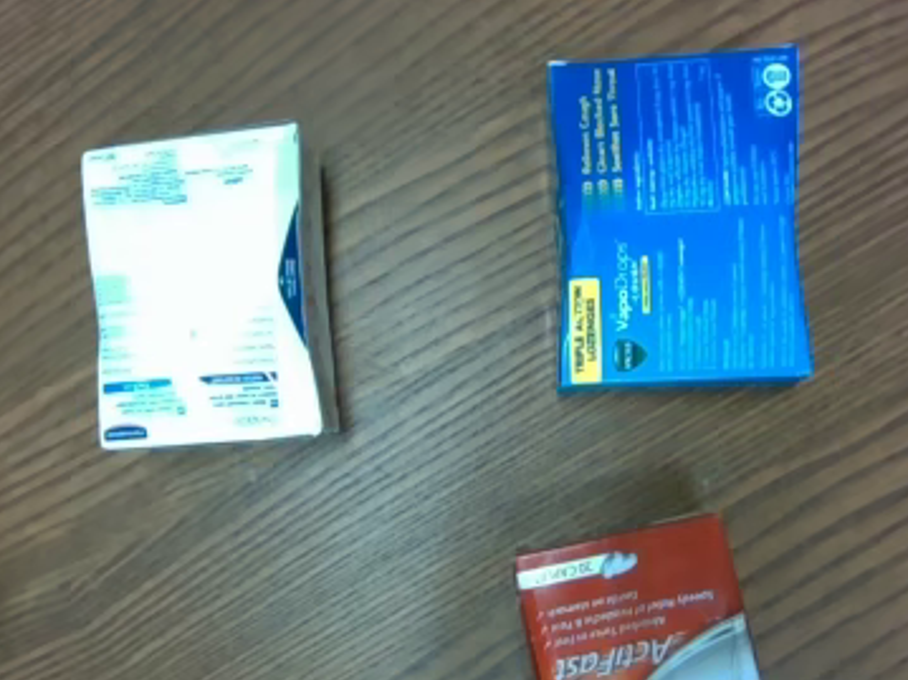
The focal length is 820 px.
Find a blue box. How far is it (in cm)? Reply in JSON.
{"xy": [674, 125], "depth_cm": 27.4}
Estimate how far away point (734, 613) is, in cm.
26.5
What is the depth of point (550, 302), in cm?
30.8
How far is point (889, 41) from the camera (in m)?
0.295
